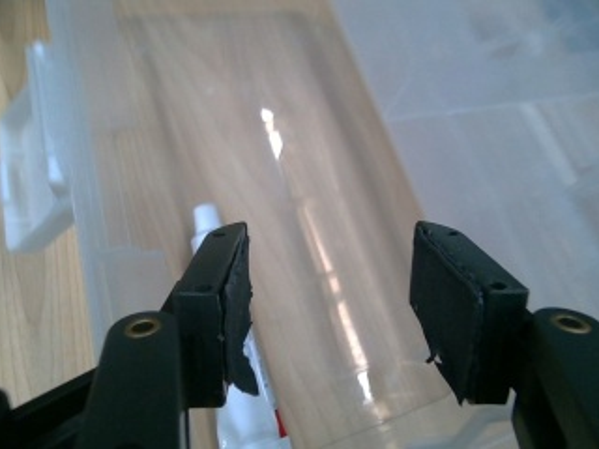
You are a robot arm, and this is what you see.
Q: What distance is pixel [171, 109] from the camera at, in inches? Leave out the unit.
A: 10.5
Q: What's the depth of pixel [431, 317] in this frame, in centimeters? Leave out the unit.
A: 8.8
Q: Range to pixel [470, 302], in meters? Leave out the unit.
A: 0.071
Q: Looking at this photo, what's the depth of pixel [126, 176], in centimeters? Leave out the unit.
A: 24.3
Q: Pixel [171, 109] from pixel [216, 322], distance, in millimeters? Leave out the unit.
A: 229
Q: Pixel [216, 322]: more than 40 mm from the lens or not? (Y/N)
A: Y
